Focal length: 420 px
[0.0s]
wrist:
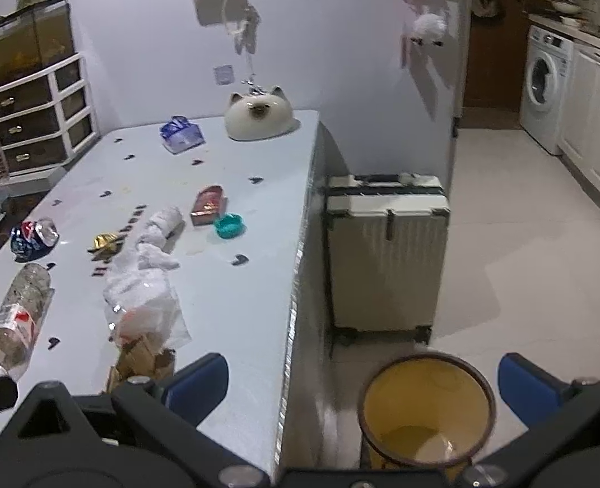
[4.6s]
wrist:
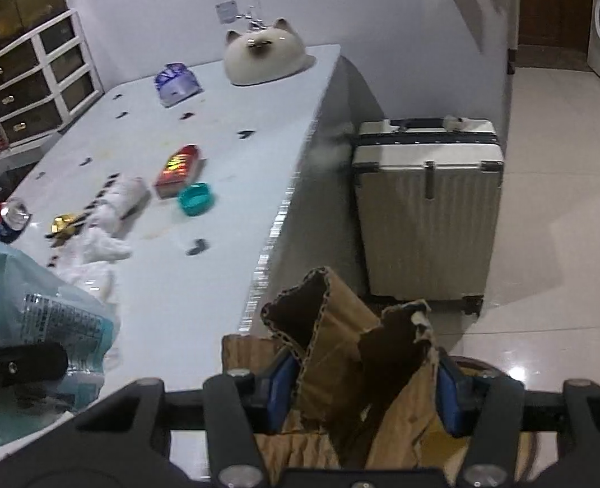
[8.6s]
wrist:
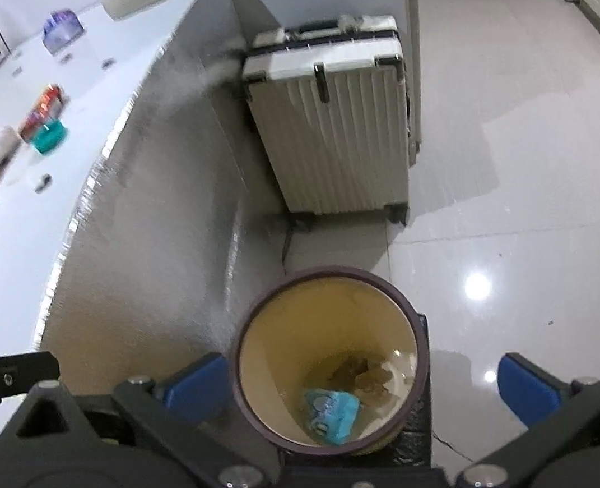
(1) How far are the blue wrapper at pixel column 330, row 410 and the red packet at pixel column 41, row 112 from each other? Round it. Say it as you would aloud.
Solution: sixty-four centimetres
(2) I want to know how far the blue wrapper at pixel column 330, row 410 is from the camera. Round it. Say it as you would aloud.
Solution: sixty-four centimetres
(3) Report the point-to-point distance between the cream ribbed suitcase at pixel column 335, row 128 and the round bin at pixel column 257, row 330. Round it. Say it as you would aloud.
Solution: fifty-four centimetres
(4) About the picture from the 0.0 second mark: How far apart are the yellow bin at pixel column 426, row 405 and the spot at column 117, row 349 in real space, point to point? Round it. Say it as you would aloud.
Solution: sixty-three centimetres
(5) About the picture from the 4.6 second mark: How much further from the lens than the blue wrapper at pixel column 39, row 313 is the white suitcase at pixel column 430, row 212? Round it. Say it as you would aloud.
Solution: seventy-seven centimetres
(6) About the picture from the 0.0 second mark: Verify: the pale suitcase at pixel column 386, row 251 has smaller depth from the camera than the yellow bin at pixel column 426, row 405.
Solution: no
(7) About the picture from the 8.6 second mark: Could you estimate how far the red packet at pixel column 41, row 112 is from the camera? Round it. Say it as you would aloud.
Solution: fifty centimetres
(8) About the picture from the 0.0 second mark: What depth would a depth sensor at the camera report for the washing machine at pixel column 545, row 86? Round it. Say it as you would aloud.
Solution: two hundred thirty-four centimetres
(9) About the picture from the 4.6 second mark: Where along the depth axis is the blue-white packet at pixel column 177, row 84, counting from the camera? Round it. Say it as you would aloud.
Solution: eighty-four centimetres
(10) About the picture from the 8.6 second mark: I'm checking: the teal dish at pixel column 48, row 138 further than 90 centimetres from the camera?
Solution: no
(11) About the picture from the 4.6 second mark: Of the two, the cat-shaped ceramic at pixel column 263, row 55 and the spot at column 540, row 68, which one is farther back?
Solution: the spot at column 540, row 68
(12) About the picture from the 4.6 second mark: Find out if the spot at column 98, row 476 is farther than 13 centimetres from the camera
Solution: no
